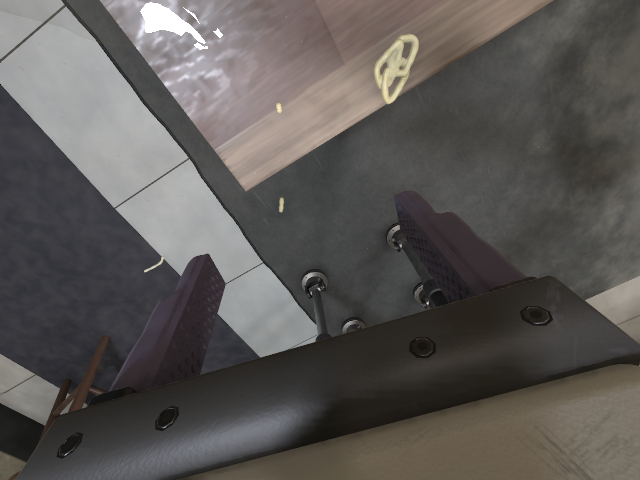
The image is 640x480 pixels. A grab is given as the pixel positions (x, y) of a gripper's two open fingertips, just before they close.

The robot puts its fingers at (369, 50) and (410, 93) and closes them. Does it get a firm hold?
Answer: Yes

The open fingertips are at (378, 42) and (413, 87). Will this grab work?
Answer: Yes

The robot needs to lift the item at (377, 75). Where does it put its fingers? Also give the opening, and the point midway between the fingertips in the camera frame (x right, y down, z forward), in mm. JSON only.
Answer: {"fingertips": [[373, 44], [415, 87]], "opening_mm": 62, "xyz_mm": [78, -179, 325]}

